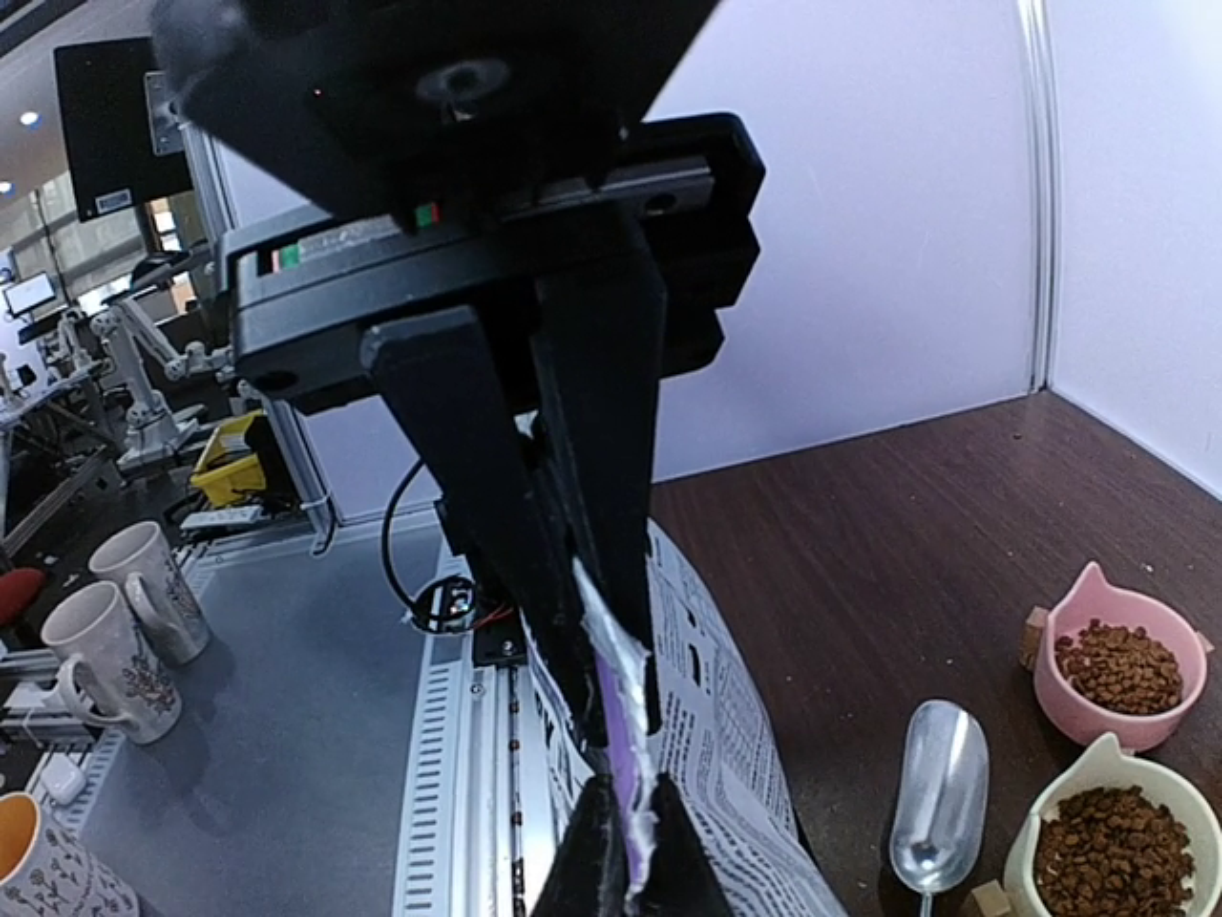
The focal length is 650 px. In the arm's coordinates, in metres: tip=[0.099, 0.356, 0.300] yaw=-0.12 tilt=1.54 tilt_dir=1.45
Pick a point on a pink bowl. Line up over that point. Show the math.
Pink bowl: pixel (1083, 721)
Going straight down, the gripper lands at: (630, 801)
Offset right in the image ≈ 0.249 m
Offset up in the image ≈ 0.149 m
Image right, in the arm's axes = (cos(yaw), sin(yaw)) = (cos(-0.12), sin(-0.12)) = (0.993, -0.120)
Image up, in the arm's axes = (-sin(yaw), cos(yaw)) = (0.120, 0.993)
Move = offset right * image right + offset up * image up = 0.249 * (0.993, -0.120) + 0.149 * (0.120, 0.993) = (0.265, 0.118) m
Target = tip + move = (0.099, 0.356) + (0.265, 0.118) = (0.364, 0.474) m
Distance to move = sqrt(0.265^2 + 0.118^2) = 0.290 m
Already lined up (within 0.02 m)? 0.290 >= 0.02, so no
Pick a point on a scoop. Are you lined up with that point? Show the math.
Scoop: pixel (944, 784)
Going straight down, the gripper lands at: (630, 801)
Offset right in the image ≈ 0.143 m
Offset up in the image ≈ 0.136 m
Image right, in the arm's axes = (cos(yaw), sin(yaw)) = (cos(-0.12), sin(-0.12)) = (0.993, -0.120)
Image up, in the arm's axes = (-sin(yaw), cos(yaw)) = (0.120, 0.993)
Move = offset right * image right + offset up * image up = 0.143 * (0.993, -0.120) + 0.136 * (0.120, 0.993) = (0.158, 0.118) m
Target = tip + move = (0.099, 0.356) + (0.158, 0.118) = (0.257, 0.474) m
Distance to move = sqrt(0.158^2 + 0.118^2) = 0.197 m
Lined up (within 0.02 m)? 0.197 >= 0.02, so no
